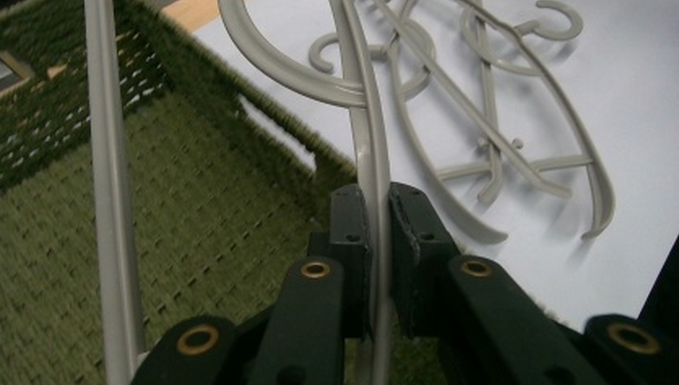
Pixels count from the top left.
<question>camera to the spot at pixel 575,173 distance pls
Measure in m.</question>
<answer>Approx. 0.310 metres.</answer>
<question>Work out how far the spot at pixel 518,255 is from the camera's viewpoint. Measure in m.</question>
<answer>Approx. 0.273 metres.</answer>
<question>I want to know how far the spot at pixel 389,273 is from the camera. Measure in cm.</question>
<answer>Approx. 9.4 centimetres.</answer>
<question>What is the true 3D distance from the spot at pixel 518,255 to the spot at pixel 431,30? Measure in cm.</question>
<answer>Approx. 27.5 centimetres.</answer>
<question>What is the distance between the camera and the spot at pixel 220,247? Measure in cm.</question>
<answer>Approx. 26.9 centimetres.</answer>
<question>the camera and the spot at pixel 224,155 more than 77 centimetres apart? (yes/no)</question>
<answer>No.</answer>
